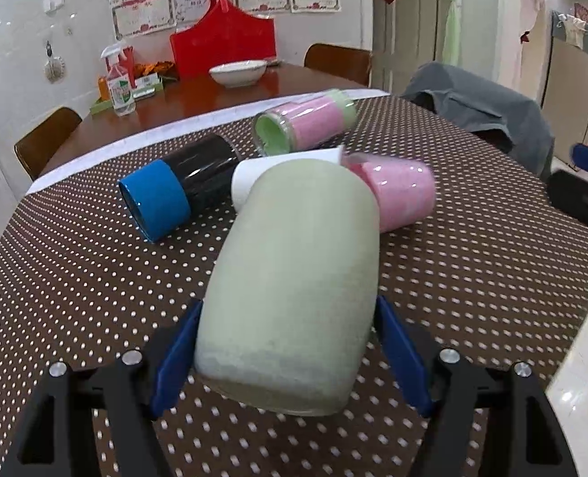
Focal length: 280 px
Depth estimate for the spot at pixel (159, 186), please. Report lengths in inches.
approximately 8.1 in
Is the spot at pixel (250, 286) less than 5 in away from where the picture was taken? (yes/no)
yes
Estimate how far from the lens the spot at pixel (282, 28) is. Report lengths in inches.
approximately 41.5 in
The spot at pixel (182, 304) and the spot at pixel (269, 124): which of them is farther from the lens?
the spot at pixel (269, 124)
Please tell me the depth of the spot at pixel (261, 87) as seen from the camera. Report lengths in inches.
approximately 25.1 in
